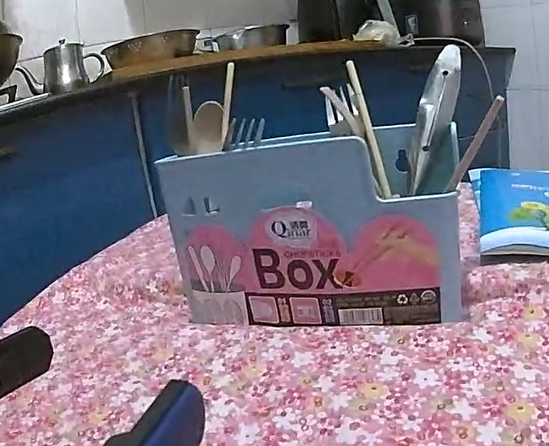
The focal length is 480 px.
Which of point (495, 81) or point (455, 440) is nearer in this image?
point (455, 440)

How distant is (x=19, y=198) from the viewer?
2.042ft

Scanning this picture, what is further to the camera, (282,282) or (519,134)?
(519,134)

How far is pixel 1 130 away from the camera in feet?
1.93

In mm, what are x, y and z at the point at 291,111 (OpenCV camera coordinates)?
(29, -214, 901)

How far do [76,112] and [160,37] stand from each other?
12.64 inches

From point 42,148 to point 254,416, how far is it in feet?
1.89

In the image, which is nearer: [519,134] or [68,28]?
[68,28]

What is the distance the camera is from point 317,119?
3.095 feet

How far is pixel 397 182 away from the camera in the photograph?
1.007 ft

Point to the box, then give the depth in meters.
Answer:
(318,249), 0.270 meters

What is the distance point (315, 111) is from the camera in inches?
36.93

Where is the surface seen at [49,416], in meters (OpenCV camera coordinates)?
(-0.136, 0.105, 0.237)

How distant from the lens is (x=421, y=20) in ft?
4.38

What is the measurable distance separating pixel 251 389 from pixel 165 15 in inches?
48.18

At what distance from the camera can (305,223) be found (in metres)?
0.27

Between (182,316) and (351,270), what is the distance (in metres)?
0.14

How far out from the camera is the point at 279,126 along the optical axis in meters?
0.89
